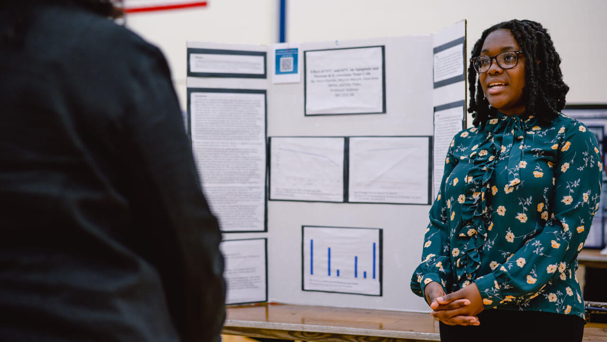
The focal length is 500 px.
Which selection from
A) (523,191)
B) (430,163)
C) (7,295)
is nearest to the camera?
(7,295)

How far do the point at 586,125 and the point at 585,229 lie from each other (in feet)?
6.89

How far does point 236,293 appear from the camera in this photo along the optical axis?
2.39m

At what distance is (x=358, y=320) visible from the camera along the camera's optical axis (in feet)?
7.17

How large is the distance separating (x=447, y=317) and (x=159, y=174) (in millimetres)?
959

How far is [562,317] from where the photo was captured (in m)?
1.25

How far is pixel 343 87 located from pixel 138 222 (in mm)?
1804

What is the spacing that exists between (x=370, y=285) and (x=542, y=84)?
1253 millimetres

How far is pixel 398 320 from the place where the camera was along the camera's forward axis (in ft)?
7.11

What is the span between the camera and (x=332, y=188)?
2371 mm

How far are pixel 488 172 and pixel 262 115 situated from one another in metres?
1.30

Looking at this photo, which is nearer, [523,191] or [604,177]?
[523,191]

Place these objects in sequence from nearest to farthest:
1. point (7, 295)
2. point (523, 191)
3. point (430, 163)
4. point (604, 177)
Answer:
point (7, 295) < point (523, 191) < point (430, 163) < point (604, 177)

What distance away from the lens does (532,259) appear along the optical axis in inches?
48.8

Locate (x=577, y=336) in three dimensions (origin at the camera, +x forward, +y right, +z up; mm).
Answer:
(1257, 690, -414)

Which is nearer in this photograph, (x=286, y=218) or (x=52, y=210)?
(x=52, y=210)

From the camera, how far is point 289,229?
2.42 metres

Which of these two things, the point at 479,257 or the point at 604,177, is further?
the point at 604,177

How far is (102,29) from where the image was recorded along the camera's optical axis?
0.64m

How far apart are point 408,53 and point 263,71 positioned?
689mm

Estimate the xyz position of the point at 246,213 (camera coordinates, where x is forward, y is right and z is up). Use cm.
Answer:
(241, -28, -20)

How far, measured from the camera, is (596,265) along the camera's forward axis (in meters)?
2.70

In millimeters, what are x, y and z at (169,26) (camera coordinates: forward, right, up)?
(3568, -960, 1031)
